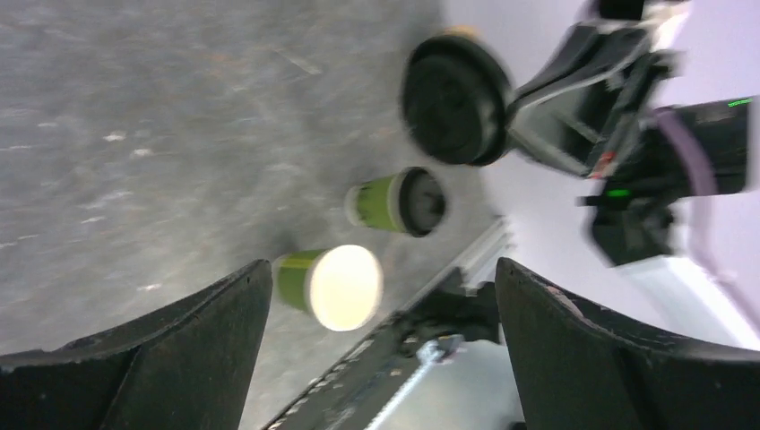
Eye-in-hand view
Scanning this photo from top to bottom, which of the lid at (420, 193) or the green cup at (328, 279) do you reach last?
The green cup
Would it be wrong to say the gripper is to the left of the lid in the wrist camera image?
No
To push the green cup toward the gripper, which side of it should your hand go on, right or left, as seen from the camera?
Left
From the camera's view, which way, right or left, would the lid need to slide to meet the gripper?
Left
